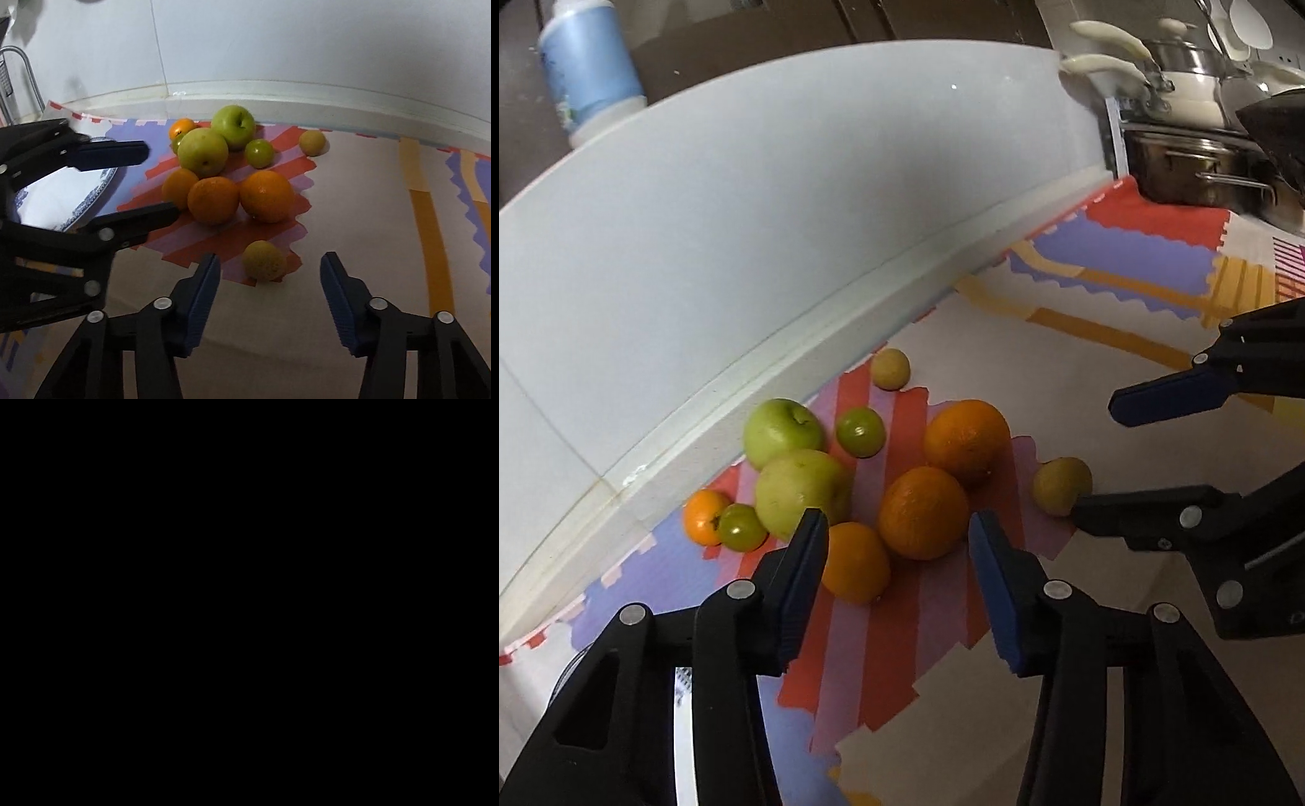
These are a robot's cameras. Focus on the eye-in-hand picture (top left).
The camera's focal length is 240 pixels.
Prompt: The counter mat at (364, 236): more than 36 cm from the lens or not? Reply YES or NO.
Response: NO

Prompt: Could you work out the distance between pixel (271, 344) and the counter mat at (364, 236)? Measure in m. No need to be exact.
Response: 0.11 m

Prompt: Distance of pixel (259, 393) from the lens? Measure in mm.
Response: 104 mm

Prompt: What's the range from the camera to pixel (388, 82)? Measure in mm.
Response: 208 mm

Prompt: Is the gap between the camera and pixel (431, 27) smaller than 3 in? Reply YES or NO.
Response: NO

